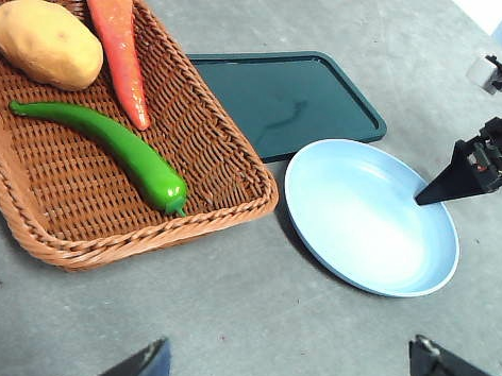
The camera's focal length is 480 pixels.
From the camera's view, does the carrot located at 119,58 add to the count of things on the gripper's right side? no
Would moving the gripper left in the camera's view bring it closer to the carrot located at 119,58? yes
For someone facing the lens head-on, which arm, left or right, could reach the potato located at 45,43 without crossing their body? right
When swapping the potato located at 45,43 and the pepper located at 132,151, which object travels toward the right of the frame: the potato located at 45,43 or the pepper located at 132,151? the potato
If the image were mistakenly rotated a full 360 degrees, which side of centre would the wicker basket located at 146,228 land on, right or left? left
